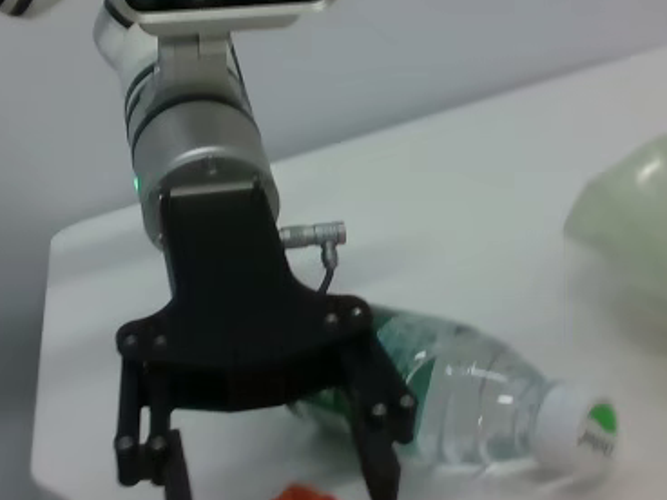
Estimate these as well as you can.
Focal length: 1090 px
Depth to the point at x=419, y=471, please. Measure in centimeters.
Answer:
47.0 cm
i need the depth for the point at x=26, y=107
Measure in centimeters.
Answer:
88.2 cm
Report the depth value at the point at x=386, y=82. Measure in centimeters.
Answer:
95.9 cm
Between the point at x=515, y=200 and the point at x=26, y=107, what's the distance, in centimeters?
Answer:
40.8 cm
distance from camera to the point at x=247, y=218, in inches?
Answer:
16.5 in
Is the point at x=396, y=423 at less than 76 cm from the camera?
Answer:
yes
